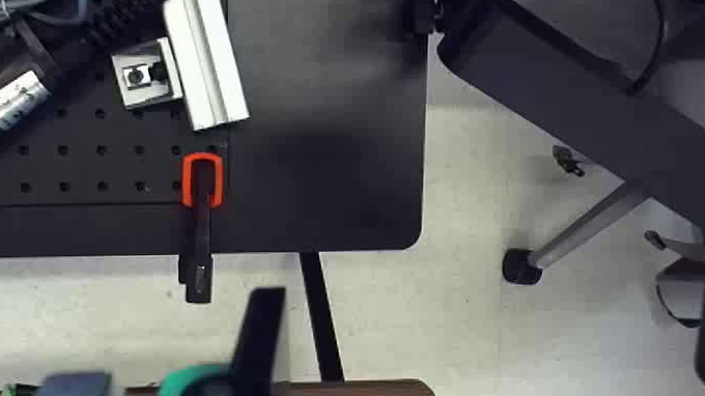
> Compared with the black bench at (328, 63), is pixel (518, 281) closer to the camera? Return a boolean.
False
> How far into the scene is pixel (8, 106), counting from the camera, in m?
Approx. 0.497 metres
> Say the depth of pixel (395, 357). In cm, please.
Approx. 133.1 centimetres
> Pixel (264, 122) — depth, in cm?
Approx. 57.1 centimetres
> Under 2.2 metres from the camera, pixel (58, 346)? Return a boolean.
True
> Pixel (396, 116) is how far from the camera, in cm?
Approx. 59.4 centimetres
